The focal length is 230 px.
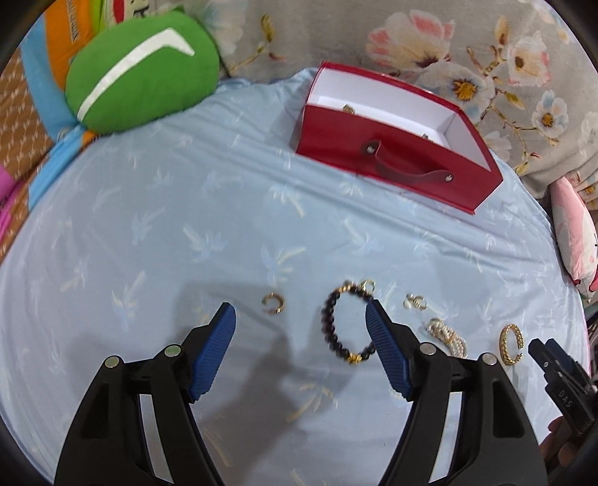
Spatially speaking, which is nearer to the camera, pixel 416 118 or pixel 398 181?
pixel 398 181

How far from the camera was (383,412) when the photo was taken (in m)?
0.14

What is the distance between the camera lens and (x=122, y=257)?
185 mm

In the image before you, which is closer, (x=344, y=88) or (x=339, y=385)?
(x=339, y=385)

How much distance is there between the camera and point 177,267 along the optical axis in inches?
7.57

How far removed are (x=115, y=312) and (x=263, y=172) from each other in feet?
0.77

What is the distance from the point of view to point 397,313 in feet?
0.65

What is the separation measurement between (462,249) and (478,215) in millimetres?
142

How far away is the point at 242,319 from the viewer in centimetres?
17.7

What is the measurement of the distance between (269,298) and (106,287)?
16.6cm

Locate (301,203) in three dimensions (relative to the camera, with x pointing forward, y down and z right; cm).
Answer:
(26.1, -4.4, 0.3)

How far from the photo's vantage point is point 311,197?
0.27m

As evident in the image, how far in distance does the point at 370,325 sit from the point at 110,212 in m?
0.30

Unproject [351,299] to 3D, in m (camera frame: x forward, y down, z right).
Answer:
(0.202, 0.052, 0.049)

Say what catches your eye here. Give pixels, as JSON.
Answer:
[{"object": "beaded bracelet", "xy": [345, 323]}]

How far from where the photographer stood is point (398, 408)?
14.5cm

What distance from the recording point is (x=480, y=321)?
0.20 metres
